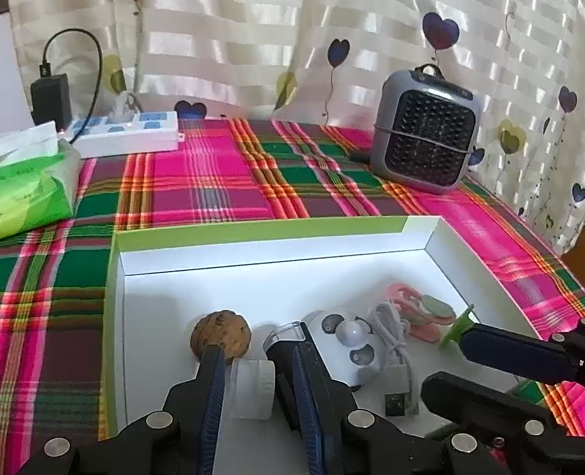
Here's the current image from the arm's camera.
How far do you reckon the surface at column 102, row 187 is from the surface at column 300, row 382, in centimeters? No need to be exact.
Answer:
27 centimeters
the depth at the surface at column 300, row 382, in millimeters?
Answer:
96 millimeters
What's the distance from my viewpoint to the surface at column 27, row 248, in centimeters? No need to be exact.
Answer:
20 centimeters
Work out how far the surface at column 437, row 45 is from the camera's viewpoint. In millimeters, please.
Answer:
465 millimeters
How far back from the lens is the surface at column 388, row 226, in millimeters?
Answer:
247 millimeters
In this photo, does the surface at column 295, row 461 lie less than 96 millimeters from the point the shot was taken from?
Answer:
no
